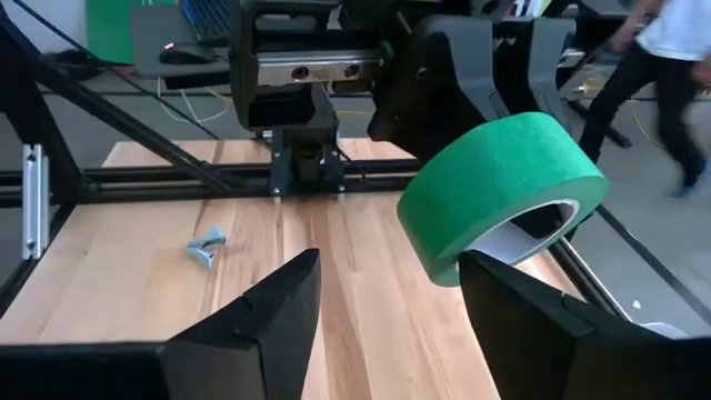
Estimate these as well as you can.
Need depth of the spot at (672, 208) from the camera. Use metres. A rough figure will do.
2.17 metres
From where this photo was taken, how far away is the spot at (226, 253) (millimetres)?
511 millimetres
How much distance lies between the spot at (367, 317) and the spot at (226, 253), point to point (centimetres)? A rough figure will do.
22 centimetres
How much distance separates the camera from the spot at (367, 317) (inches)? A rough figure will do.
18 inches
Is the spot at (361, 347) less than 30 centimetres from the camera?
no
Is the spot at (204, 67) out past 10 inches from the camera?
yes
